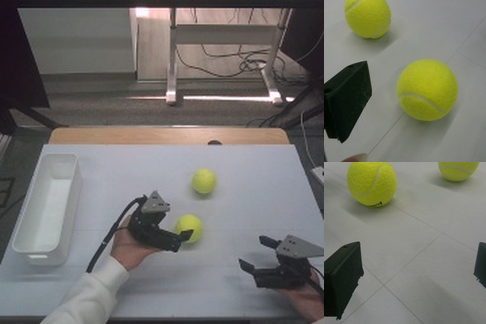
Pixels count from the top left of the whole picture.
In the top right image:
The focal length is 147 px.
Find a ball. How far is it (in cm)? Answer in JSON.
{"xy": [428, 90], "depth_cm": 13.0}
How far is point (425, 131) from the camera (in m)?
0.17
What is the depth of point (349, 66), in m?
0.09
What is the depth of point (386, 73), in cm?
20.3
